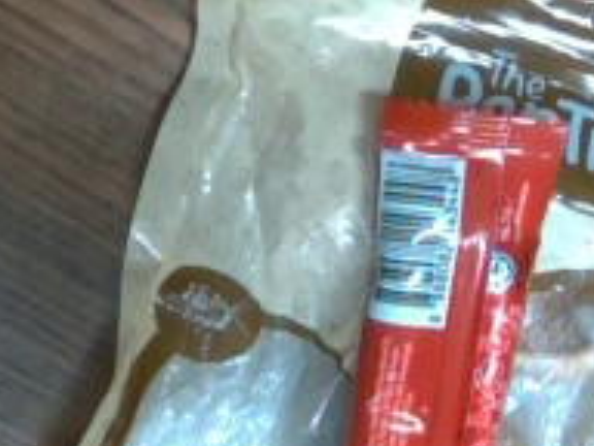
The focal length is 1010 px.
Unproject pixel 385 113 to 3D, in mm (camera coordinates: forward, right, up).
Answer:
(195, 16, 21)

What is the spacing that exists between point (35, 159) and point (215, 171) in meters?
0.04

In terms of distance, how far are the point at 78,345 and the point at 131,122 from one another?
0.05 m

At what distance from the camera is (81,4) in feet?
0.69

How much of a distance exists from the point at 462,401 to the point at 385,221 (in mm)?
38

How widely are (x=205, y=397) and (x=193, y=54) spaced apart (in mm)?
75

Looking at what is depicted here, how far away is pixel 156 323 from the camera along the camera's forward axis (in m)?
0.22

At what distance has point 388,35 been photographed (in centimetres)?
20.3

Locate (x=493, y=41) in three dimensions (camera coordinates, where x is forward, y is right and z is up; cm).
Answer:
(20.5, 3.7, 3.5)

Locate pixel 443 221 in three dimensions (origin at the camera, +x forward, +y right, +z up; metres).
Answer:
(0.196, 0.026, 0.000)

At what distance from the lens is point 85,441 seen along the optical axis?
22.4cm

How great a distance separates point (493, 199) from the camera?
197 millimetres

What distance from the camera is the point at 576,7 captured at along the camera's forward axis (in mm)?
209

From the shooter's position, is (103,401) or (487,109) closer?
(487,109)

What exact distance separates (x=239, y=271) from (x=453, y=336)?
0.04 meters

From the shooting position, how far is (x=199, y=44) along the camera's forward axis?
0.21 metres

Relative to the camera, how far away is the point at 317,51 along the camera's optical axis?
203 millimetres

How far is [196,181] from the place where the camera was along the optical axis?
0.21 meters

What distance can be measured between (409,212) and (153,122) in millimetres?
61

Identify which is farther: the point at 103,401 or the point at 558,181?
the point at 103,401
